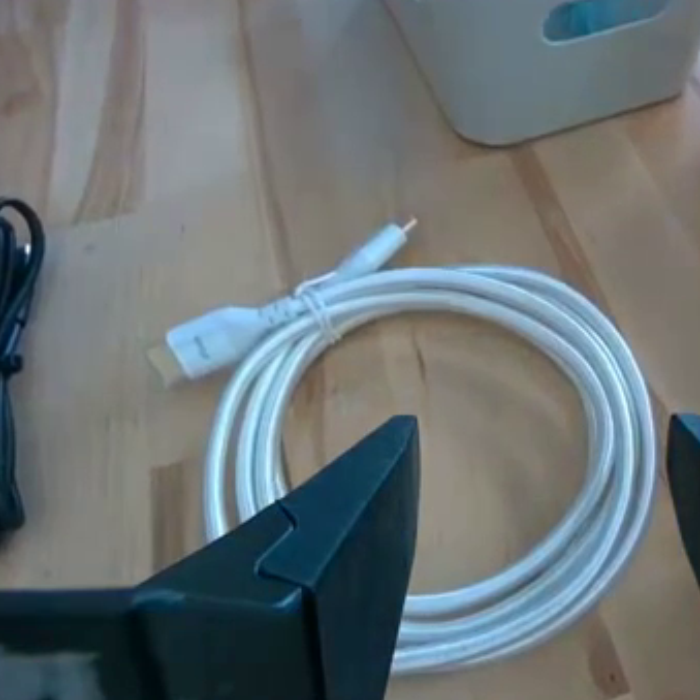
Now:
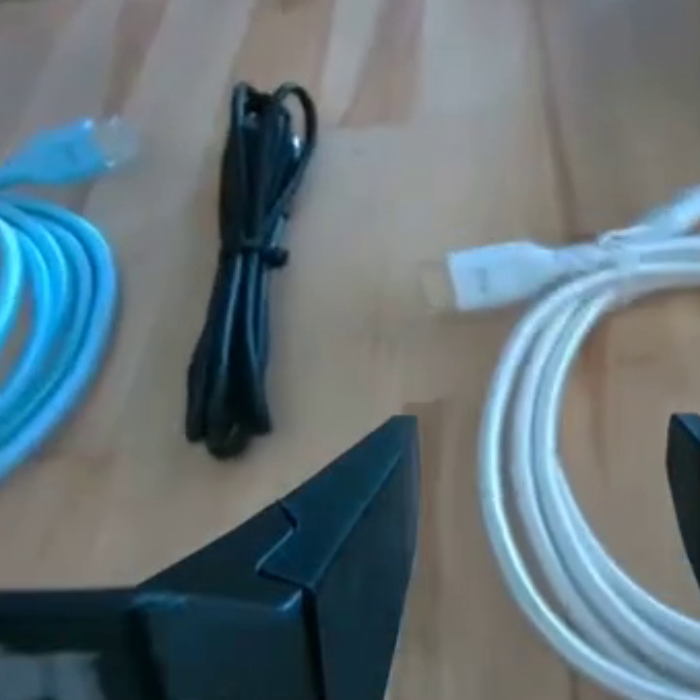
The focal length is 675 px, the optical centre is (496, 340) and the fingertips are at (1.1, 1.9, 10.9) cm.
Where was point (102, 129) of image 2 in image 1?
out of view
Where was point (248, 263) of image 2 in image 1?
out of view
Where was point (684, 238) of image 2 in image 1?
[368, 276]
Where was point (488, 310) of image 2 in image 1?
[213, 372]
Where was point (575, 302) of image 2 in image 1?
[284, 349]
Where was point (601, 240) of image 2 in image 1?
[297, 291]
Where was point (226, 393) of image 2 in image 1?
out of view
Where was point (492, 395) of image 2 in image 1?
[212, 447]
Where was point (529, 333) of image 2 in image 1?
[241, 385]
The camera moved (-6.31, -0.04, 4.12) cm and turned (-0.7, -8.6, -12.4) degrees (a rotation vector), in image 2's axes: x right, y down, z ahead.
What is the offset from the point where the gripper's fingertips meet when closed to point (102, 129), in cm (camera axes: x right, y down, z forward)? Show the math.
Same point in image 1: out of view, so can't triangulate
Estimated depth ≈ 26.5 cm
Right of the camera ≈ -15.7 cm
Down from the camera ≈ -8.4 cm
Offset = (right, down, depth) − fingertips = (-15.7, -8.4, 26.5) − (1.1, 1.9, 10.9) = (-16.8, -10.3, 15.6) cm
Is that point where the fingertips would close? no
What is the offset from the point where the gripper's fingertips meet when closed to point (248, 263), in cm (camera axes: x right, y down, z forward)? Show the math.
Same point in image 1: out of view, so can't triangulate
Estimated depth ≈ 21.9 cm
Right of the camera = (x − centre x) × depth ÷ focal length = (248 − 496) × 21.9 ÷ 675 = -8.0 cm
Down from the camera = (y − centre y) × depth ÷ focal length = (263 − 340) × 21.9 ÷ 675 = -2.5 cm
Offset = (right, down, depth) − fingertips = (-8.0, -2.5, 21.9) − (1.1, 1.9, 10.9) = (-9.1, -4.4, 11.0) cm
Is that point where the fingertips would close? no
